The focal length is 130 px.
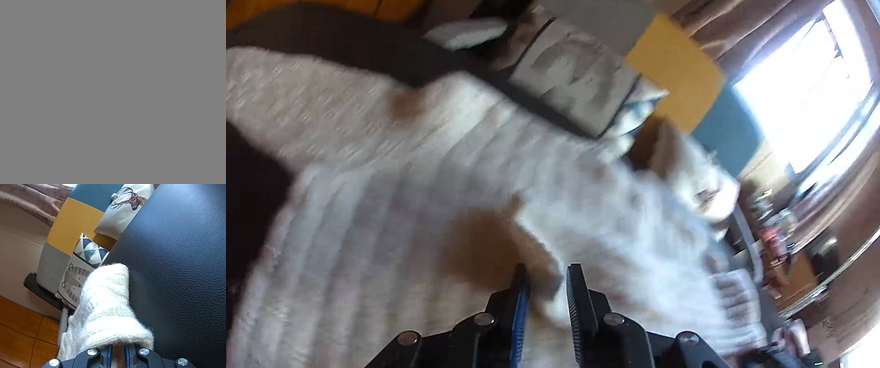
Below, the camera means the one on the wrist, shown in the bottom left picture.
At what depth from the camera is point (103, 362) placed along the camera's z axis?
2.73 inches

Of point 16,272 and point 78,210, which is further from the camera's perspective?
point 16,272

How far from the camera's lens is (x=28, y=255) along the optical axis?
1.04 meters

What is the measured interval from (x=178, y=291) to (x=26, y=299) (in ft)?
5.13

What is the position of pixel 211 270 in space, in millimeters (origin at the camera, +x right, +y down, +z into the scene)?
(84, -8, 85)

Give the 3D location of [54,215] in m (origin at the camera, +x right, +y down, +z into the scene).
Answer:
(-0.485, -0.526, 0.885)

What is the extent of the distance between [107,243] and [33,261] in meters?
0.82

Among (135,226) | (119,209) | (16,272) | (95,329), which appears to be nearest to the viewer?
(95,329)

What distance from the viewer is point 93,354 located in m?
0.07

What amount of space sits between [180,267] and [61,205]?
1.05 m

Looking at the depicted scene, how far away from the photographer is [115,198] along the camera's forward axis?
0.66m

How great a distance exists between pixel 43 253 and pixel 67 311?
509 mm

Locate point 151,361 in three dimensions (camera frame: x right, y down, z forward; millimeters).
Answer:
(24, 53, 63)

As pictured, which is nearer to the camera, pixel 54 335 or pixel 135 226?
pixel 135 226

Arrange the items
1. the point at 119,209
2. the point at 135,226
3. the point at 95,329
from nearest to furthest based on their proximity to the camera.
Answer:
the point at 95,329 → the point at 135,226 → the point at 119,209

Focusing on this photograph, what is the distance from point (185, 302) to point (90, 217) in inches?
32.14

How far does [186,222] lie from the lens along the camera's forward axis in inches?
5.17

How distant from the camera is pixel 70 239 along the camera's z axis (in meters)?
0.82

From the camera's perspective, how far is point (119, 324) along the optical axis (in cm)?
9.9

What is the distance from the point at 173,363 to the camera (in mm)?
63

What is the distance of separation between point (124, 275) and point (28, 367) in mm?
1190

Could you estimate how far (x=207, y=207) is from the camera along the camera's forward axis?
0.11 metres

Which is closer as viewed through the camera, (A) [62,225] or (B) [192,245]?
(B) [192,245]
